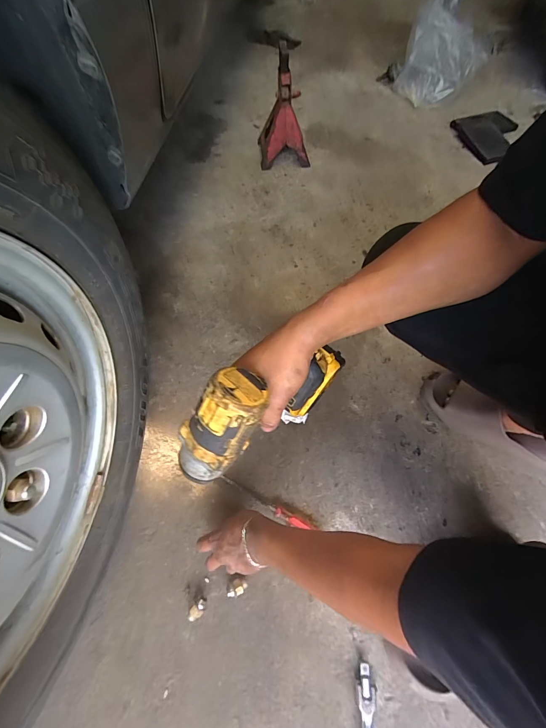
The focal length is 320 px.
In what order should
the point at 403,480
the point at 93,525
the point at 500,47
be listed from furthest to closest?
the point at 500,47 > the point at 403,480 > the point at 93,525

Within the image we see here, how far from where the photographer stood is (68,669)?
0.517 m

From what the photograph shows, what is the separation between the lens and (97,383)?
448 millimetres

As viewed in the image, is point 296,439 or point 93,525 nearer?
point 93,525

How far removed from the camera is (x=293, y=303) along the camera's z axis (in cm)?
83.4

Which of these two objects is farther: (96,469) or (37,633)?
(96,469)

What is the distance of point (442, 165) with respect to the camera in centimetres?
112.5

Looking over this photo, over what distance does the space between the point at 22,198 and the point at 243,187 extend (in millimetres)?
904

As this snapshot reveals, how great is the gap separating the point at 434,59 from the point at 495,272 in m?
1.523

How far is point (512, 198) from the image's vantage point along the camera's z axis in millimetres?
318

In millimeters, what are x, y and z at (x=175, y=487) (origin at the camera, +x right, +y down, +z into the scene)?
(-188, 235, 627)

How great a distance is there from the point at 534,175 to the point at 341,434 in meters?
0.504

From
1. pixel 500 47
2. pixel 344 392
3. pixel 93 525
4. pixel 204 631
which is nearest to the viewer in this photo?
pixel 93 525

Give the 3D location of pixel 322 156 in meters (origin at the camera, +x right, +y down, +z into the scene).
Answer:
(0.174, -0.745, 1.126)

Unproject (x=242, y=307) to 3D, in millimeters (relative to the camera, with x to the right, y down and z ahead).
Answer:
(-78, -148, 823)

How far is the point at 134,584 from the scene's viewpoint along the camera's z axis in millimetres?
564

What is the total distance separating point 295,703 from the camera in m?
0.500

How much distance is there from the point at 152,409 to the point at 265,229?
0.601 m

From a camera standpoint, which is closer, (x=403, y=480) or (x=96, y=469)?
(x=96, y=469)

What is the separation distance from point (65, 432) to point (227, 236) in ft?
2.396

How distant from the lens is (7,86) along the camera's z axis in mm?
235

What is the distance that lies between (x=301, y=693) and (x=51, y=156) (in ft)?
2.451

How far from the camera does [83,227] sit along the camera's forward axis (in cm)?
32.9
